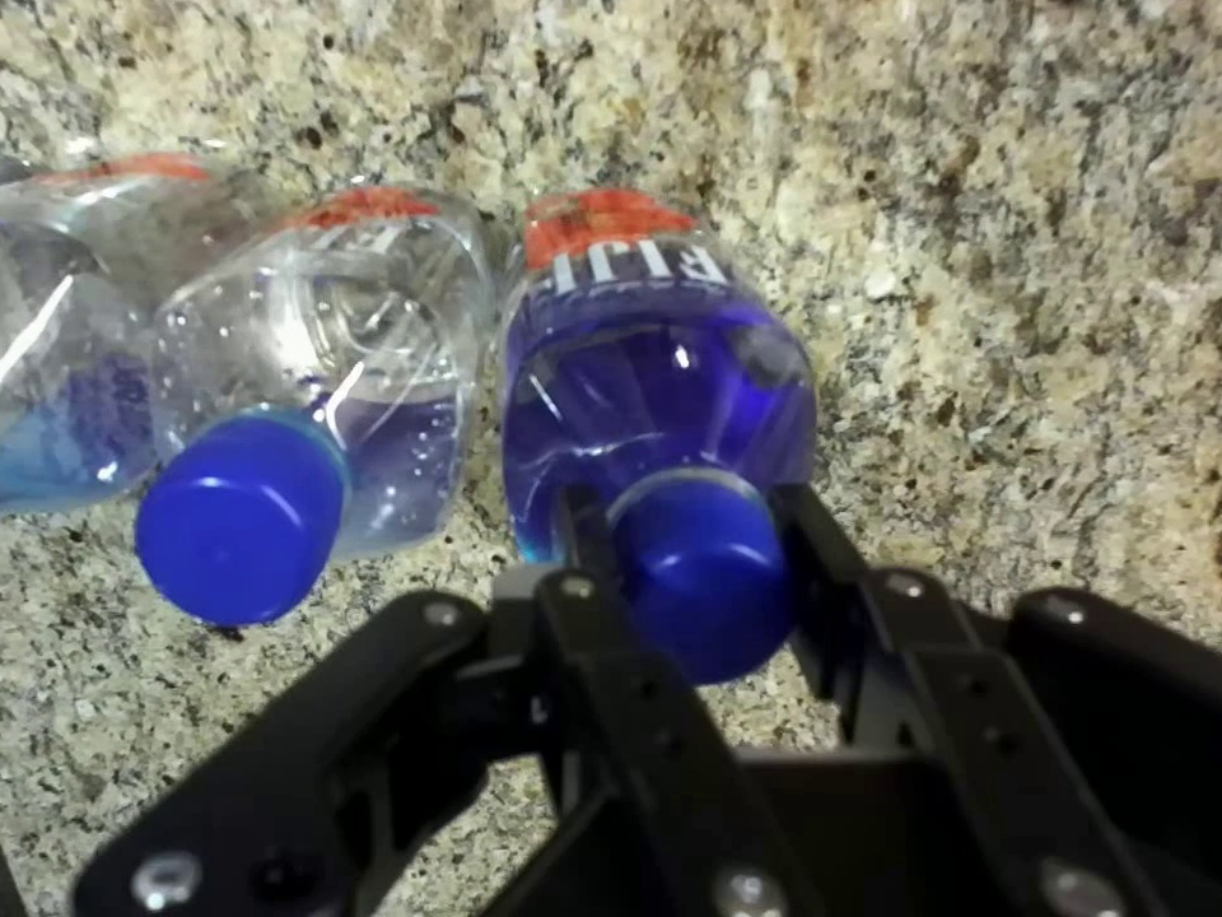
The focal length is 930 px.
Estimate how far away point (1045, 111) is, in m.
0.283
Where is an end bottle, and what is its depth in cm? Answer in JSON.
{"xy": [660, 368], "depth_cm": 17.5}
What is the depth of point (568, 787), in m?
0.104
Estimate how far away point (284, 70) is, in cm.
28.6
